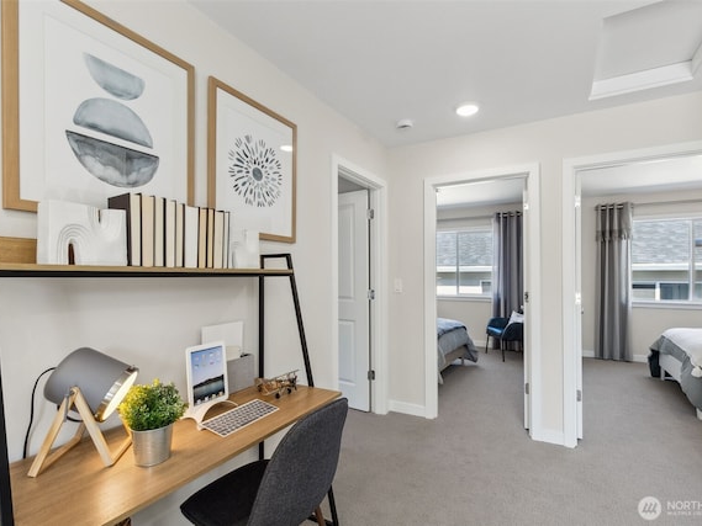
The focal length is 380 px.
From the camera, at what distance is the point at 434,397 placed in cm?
332

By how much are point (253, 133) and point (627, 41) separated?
204 cm

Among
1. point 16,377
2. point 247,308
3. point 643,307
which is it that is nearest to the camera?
point 16,377

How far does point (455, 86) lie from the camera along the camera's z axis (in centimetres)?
237

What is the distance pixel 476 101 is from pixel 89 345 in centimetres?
253

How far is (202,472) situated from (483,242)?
20.5 feet

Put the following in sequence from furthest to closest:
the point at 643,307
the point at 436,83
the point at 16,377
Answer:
the point at 643,307 > the point at 436,83 > the point at 16,377

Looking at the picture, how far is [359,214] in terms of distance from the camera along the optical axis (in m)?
3.50

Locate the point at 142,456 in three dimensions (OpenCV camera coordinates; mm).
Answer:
(-598, 556, 1115)

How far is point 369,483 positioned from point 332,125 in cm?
233

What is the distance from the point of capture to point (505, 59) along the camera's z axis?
6.77ft

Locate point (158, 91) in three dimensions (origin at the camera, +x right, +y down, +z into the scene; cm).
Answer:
(-75, -67, 152)

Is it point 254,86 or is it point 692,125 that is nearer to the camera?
point 254,86

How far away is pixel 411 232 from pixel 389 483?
6.44 feet

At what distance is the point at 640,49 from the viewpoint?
6.95 ft

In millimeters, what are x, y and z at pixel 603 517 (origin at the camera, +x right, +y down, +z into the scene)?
(1309, 1321, 1972)

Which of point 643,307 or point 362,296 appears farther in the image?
point 643,307

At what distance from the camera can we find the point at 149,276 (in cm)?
134

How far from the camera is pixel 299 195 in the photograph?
233cm

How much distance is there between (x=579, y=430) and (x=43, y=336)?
3280mm

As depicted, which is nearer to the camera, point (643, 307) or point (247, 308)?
point (247, 308)

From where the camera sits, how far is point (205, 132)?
172 cm

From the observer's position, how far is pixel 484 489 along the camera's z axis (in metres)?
2.23
